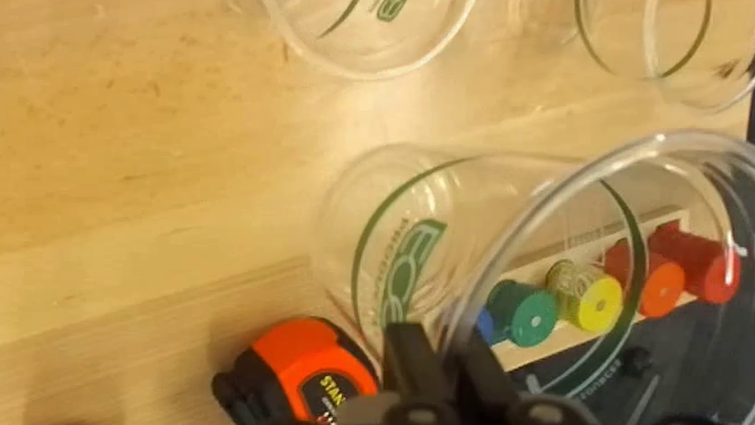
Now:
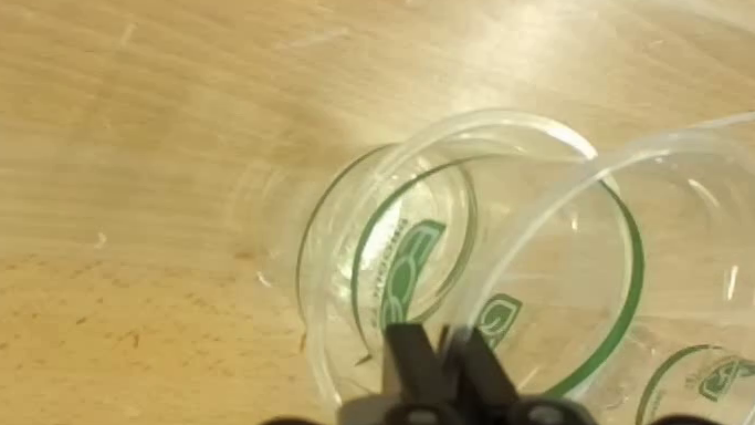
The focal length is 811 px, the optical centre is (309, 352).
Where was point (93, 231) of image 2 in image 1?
[93, 6]
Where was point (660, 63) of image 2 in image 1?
out of view
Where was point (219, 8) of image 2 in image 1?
out of view
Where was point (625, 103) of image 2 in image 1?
out of view
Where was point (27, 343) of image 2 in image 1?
[79, 114]
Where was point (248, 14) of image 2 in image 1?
out of view
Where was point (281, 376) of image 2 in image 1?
[279, 88]
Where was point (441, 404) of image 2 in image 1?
on the gripper
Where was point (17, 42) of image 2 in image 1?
out of view
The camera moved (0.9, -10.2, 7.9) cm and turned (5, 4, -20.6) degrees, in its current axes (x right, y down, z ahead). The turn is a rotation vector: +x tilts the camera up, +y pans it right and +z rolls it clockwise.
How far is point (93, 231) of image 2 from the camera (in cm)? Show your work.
In image 1: (93, 6)
Lens distortion: small
With the camera's turn undone = (93, 6) rotated by (-5, -4, 20.6) degrees = (163, 19)
Disparity in y = 19 - 231 = -212 px
Pixels from centre = 19 - 352 = -333 px
Depth = (focal length · move down - pixels from centre · move ahead) / disparity = (811 · (-10.2) - (-333) · 7.9) / (-212) = (-8272.2 - (-2630.7)) / (-212) = -5641.5 / (-212) = 26.6 cm
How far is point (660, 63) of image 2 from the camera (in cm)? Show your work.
In image 1: out of view, so can't triangulate
Estimated depth ≈ 33.0 cm
